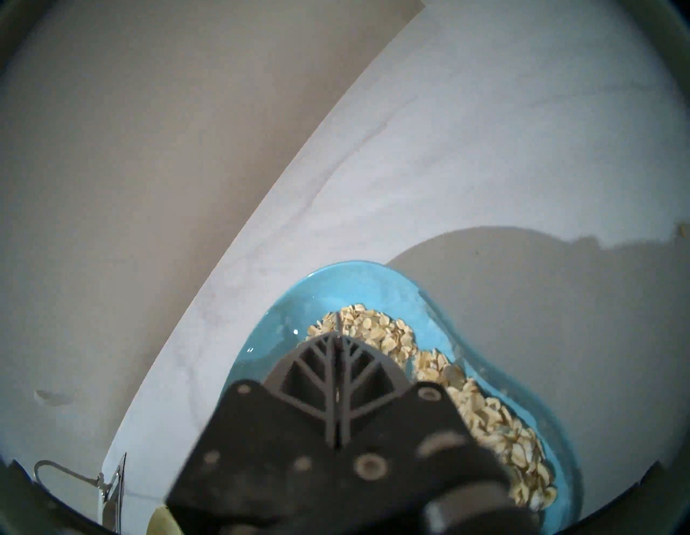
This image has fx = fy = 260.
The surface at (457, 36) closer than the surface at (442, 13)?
Yes.
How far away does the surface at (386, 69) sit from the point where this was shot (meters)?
About 0.499 m.
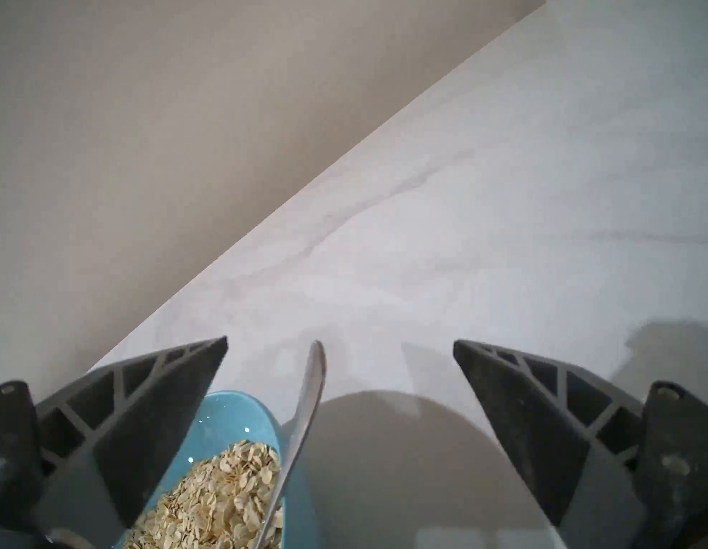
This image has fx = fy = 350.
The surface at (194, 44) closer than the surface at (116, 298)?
Yes.
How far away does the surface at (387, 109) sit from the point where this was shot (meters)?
About 0.790 m.
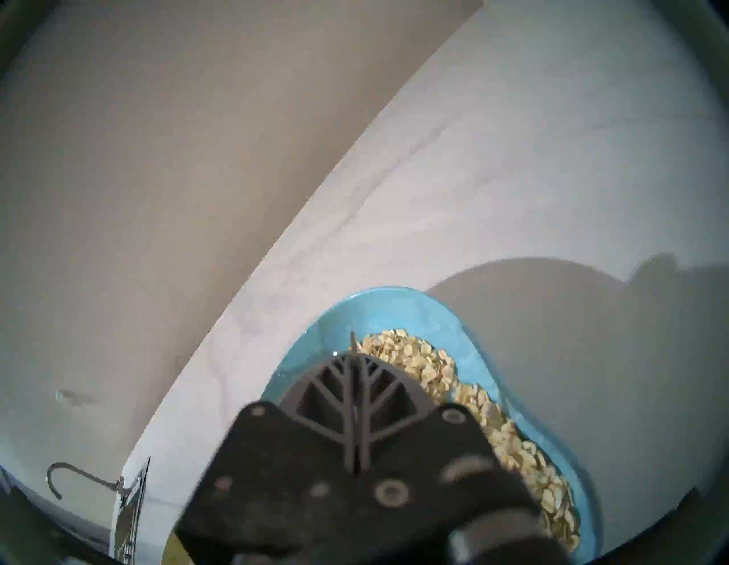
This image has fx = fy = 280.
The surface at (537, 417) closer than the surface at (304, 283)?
Yes.
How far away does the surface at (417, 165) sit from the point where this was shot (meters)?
About 0.348 m.
